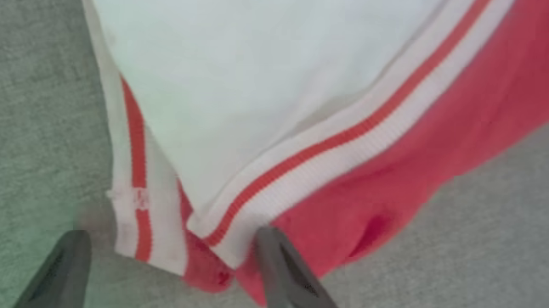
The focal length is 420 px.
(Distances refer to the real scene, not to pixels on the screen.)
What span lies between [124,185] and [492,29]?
10.8 cm

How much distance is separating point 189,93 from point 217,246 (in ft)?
0.138

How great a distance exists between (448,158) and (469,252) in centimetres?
4.3

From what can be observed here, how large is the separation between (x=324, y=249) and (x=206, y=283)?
3.5 centimetres

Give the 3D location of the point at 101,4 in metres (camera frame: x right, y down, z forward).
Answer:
(-0.038, -0.034, 0.089)

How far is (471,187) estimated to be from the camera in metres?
0.149

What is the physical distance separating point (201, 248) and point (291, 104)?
4.5 cm

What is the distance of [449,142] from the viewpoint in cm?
13.2

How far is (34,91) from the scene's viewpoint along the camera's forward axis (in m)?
0.096

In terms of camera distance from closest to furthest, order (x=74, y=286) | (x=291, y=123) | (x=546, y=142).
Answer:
(x=74, y=286) → (x=291, y=123) → (x=546, y=142)

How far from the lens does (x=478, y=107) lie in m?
0.133

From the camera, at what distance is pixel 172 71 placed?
0.098 meters

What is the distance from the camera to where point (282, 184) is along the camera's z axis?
0.111 meters

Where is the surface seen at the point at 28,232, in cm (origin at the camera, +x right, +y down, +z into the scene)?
(-6.6, 2.2, 10.2)

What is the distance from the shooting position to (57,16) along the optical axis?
0.093m

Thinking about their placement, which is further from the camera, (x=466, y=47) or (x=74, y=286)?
(x=466, y=47)

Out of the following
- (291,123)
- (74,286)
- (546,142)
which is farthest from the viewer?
(546,142)

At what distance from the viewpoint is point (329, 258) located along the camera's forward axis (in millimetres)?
124

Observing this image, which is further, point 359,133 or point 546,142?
point 546,142

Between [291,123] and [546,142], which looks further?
[546,142]

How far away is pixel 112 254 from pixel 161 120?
42 mm

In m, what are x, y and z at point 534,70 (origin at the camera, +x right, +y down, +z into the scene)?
(0.074, -0.024, 0.139)

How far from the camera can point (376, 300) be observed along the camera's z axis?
0.489 feet
